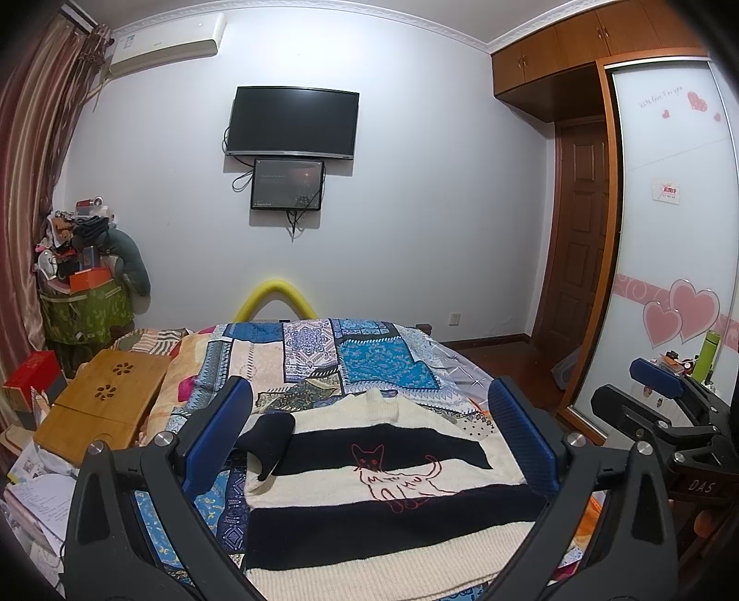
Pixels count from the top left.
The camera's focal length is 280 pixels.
How far back from the spot at pixel (x=398, y=510) is the spot at pixel (x=177, y=157) along the optical axis?
A. 0.98 m
B. 0.60 m
A.
How far back from the spot at pixel (x=295, y=148) is the spot at pixel (x=517, y=293) along the optical axis?
A. 0.86 m
B. 0.50 m
A.
How far back from the spot at pixel (x=233, y=383) is the spot at pixel (x=536, y=279) along the optical axis?
A. 2.16 m
B. 3.82 m
A.
What's the distance between the spot at pixel (x=295, y=148) and the spot at pixel (x=398, y=510)?
A. 1.61 m
B. 2.27 m
C. 3.20 m
A.
Work out how far the spot at pixel (x=265, y=143) is from the spot at pixel (x=177, y=157).
A. 0.57 m
B. 0.21 m
C. 0.34 m
A.
Would the spot at pixel (x=265, y=143) be more than 2 m from the camera in this shot?
A. No
B. Yes
A.
